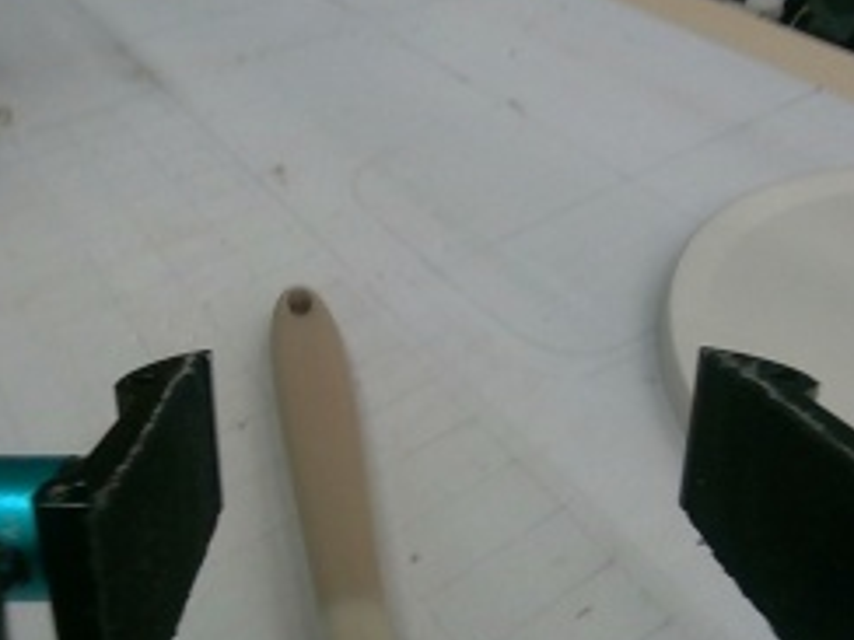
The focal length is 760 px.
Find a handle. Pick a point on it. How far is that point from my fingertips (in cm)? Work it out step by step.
Where the fingertips would meet: pixel (433, 432), depth ≈ 11.2 cm
Handle: pixel (334, 463), depth ≈ 21.5 cm
Ahead = object depth - fingertip depth = 21.5 - 11.2 = 10.3 cm
Right of the fingertips ≈ -2.0 cm
Down from the fingertips ≈ 1.6 cm
Distance = √(ahead² + right² + down²) = √(10.3² + (-2.0)² + 1.6²) = 10.6 cm
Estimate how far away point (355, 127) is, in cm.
35.2
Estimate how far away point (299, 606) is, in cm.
18.9
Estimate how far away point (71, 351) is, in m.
0.26
